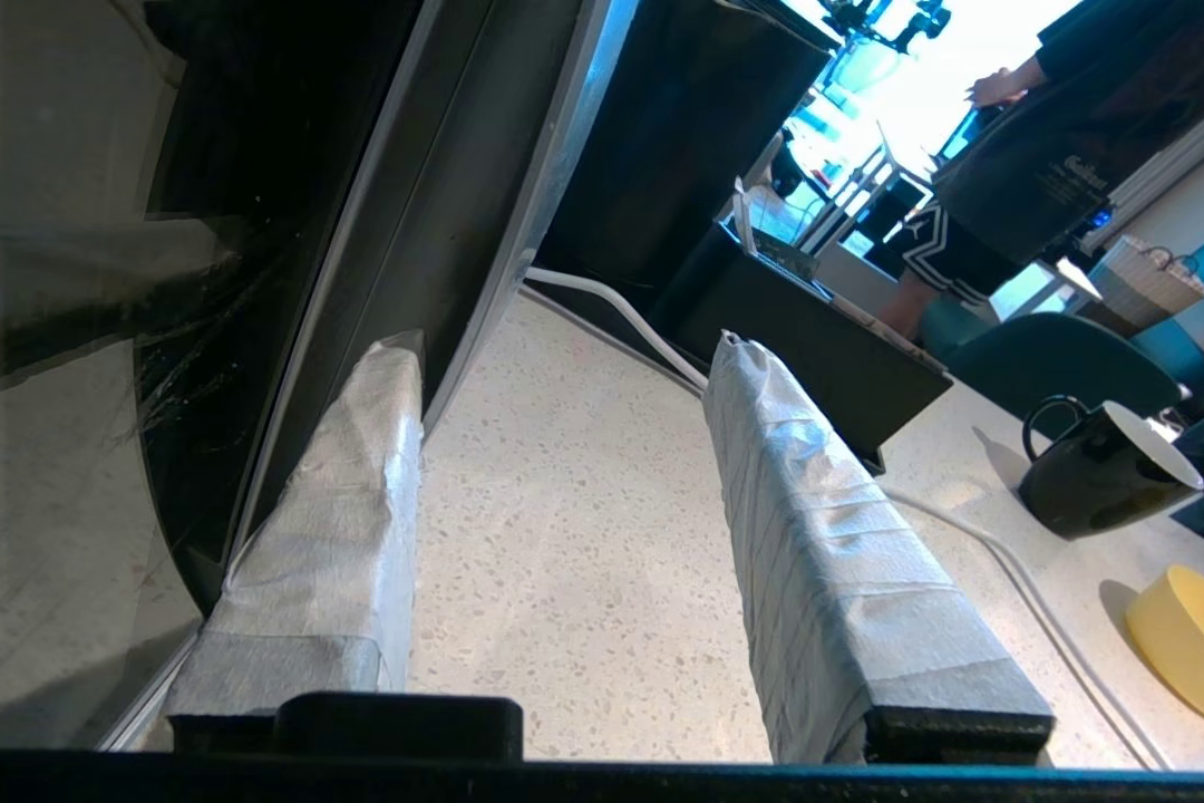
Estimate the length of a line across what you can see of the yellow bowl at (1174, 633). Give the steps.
True span ≈ 9.5 cm
Edges: (1174, 566), (1174, 694)
Span in the image = 694 − 566 = 128 px
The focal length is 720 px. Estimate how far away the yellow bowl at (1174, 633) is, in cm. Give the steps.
Distance from the camera = focal length × true span / span in the image = 720 × 9.5 / 128 = 53.4 cm
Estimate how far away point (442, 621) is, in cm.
28.3
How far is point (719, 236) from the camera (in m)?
0.46
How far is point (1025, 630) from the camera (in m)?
0.47
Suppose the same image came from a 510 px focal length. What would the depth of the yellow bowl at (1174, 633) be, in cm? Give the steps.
Distance from the camera = focal length × true span / span in the image = 510 × 9.5 / 128 = 37.9 cm
